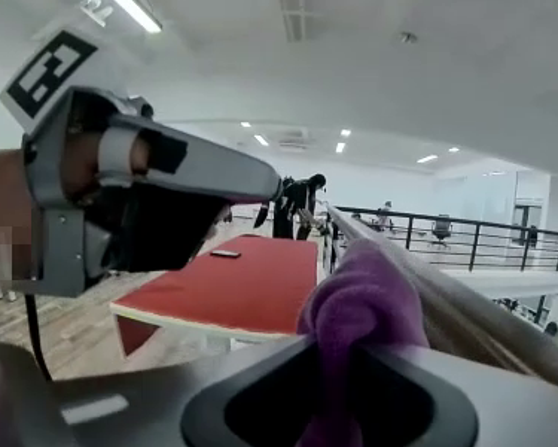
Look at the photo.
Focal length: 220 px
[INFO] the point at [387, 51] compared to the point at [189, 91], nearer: The point at [387, 51]
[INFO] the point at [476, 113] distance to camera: 228 centimeters
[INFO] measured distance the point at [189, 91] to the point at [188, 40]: 78 centimeters
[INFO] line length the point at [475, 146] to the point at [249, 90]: 348 centimeters
